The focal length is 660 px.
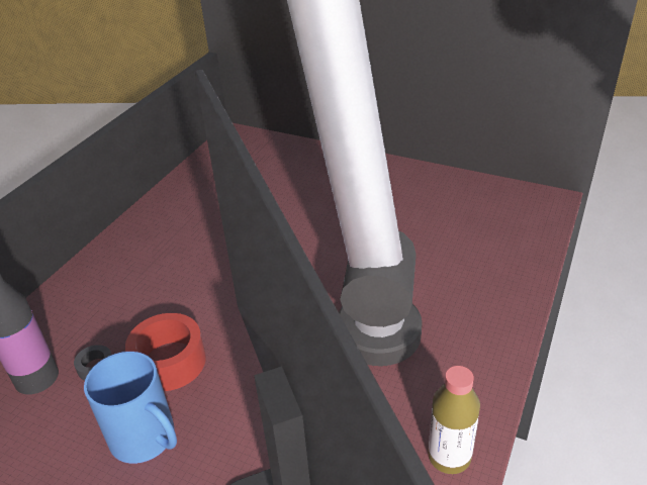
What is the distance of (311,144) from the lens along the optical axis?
55.08 inches

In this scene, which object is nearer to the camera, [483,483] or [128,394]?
[483,483]

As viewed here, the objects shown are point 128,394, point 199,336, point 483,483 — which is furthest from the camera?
point 199,336

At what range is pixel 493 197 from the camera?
1220mm

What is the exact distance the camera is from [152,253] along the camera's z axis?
1.141 meters

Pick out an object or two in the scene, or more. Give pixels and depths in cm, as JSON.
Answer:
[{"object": "mug", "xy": [135, 417], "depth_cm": 77.0}, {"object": "bottle", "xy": [454, 422], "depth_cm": 72.3}]

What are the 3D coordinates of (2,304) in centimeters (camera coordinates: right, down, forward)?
(-39.9, 7.7, 82.2)

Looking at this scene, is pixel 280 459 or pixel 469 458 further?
pixel 469 458

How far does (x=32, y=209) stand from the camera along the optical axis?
3.402 ft

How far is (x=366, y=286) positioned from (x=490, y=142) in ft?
1.767

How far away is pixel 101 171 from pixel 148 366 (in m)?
0.473

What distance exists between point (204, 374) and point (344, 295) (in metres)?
0.237

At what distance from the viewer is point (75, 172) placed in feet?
3.612

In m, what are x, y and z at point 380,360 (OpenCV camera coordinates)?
(0.079, 0.163, 0.908)

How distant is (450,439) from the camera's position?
2.437 ft

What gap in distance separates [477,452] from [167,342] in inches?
18.33

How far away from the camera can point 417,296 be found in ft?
3.364

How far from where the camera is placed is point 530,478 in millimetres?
1626
